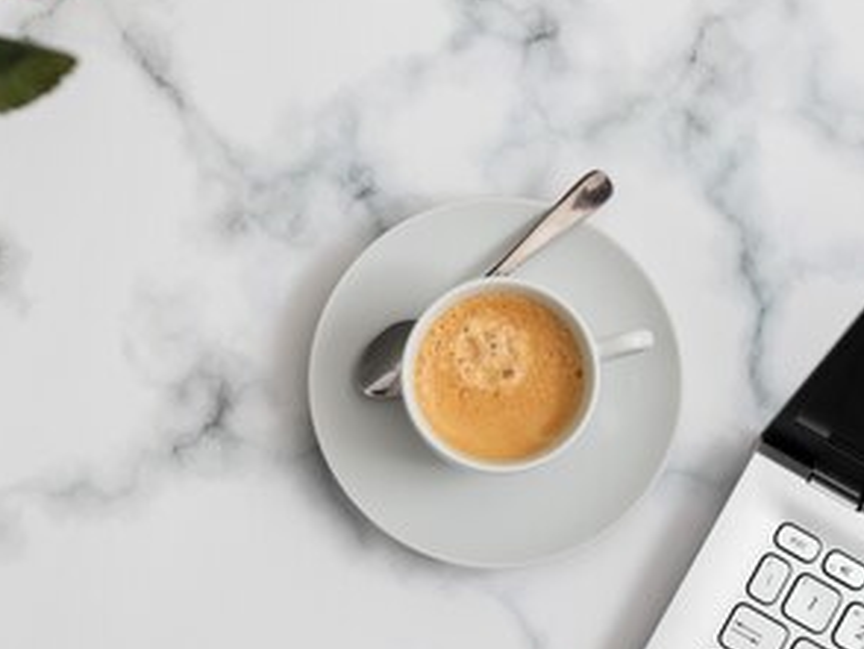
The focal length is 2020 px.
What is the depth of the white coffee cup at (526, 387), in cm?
85.3
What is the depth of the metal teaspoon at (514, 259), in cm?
90.2
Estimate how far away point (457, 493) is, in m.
0.894
